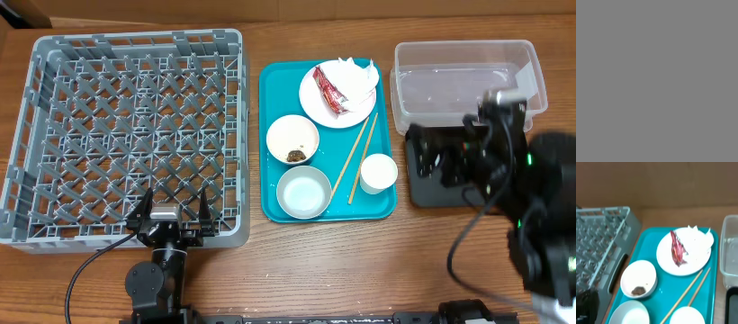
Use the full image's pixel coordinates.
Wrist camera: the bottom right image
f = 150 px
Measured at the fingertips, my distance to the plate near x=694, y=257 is 0.393 m.
